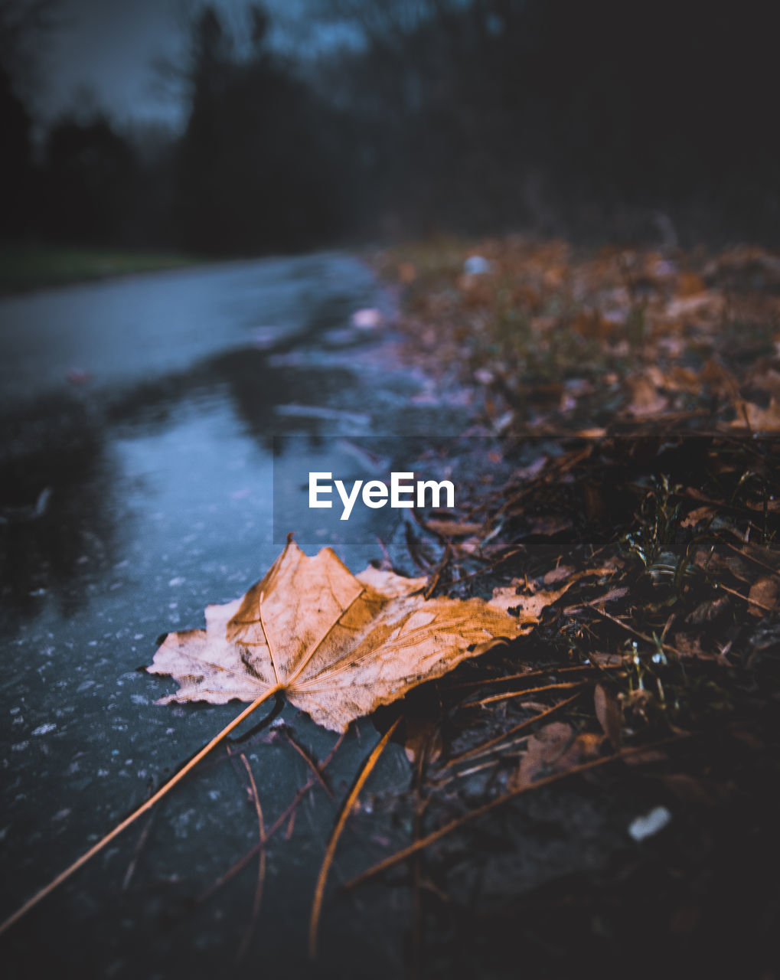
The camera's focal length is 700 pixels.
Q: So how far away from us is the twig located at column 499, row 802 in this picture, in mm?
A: 196 millimeters
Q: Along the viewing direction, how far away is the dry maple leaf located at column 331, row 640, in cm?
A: 25.4 centimeters
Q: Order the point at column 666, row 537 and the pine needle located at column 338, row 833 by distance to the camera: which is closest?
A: The pine needle located at column 338, row 833
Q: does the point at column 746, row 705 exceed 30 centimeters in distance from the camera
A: No
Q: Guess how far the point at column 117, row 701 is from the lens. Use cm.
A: 25.1 centimeters
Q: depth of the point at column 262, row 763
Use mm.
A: 220 millimeters
